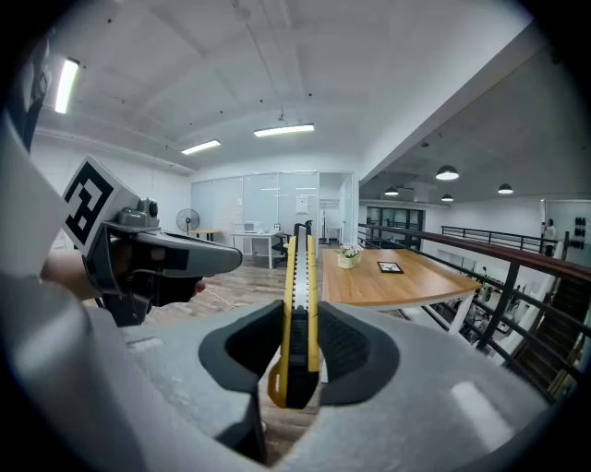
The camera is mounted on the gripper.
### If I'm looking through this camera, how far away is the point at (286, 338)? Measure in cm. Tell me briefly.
Estimated at 9cm.

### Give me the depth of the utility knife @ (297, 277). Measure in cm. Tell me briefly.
12cm.

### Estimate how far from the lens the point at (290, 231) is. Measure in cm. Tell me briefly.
Somewhere near 387cm.

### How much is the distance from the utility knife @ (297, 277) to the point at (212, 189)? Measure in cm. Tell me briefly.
roughly 508cm

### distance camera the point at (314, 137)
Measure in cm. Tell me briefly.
Its depth is about 319cm.

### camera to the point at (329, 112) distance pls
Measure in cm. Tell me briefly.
The depth is 241cm.

